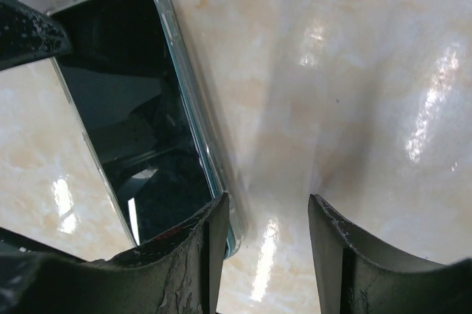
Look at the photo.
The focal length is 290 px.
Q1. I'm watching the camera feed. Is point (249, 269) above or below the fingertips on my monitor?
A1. below

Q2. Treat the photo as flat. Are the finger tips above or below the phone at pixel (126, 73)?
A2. below

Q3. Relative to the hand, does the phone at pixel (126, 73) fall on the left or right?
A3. left

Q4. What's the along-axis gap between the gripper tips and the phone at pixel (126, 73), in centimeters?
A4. 4.3

